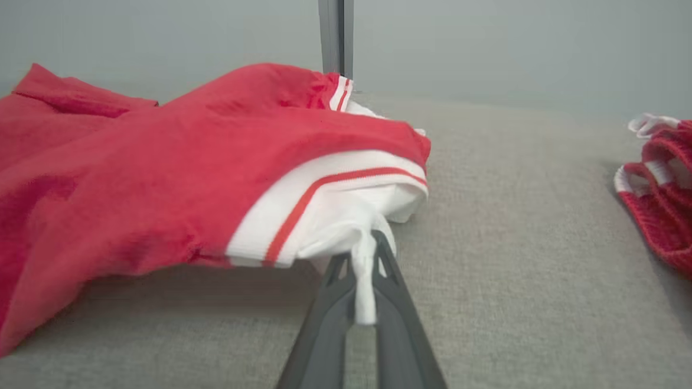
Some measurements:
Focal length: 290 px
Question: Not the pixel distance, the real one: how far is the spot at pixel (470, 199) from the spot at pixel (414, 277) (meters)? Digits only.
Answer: 0.080

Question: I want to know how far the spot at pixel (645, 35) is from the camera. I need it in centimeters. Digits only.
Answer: 49.3

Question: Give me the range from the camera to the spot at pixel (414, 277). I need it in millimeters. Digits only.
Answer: 149

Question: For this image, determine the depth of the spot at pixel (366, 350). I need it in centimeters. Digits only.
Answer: 12.3

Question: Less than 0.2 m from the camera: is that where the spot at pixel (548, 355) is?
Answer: yes

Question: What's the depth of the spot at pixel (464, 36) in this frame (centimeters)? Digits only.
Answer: 56.4

